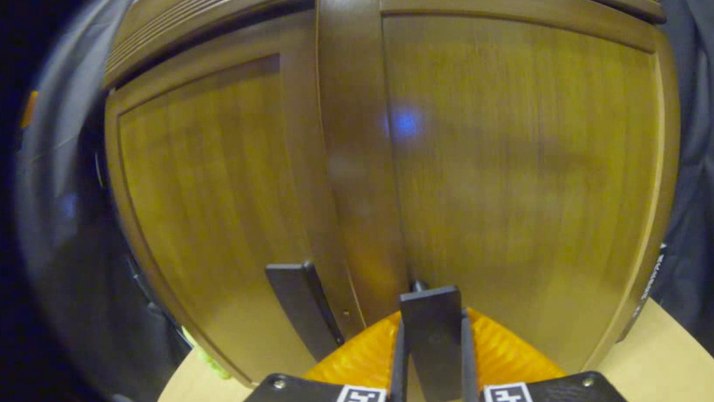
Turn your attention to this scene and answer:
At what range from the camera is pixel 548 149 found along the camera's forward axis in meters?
0.13

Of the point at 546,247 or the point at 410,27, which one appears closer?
the point at 410,27

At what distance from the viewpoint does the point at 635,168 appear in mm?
119

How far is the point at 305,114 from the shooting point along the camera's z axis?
137mm

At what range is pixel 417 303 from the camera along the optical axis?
0.422 ft

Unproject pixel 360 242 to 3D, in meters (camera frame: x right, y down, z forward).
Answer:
(0.002, 0.026, 0.153)

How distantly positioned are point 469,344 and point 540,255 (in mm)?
98

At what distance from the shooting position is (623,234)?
13.8 cm

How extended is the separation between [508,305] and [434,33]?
20.7 cm

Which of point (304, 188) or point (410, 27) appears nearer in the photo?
point (410, 27)

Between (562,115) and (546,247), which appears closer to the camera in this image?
(562,115)

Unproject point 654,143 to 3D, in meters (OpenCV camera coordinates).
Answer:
(0.205, -0.048, 0.108)

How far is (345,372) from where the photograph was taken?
92 millimetres

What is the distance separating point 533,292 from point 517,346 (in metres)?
0.10

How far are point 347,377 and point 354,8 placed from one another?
0.18m

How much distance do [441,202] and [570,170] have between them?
0.08 metres

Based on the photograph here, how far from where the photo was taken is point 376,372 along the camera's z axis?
9.0 centimetres

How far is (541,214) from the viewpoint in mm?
141

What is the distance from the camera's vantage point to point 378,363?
0.10m

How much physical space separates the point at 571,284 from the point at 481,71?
0.616 feet

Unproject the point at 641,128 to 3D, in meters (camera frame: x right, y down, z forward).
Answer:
(0.185, -0.057, 0.108)
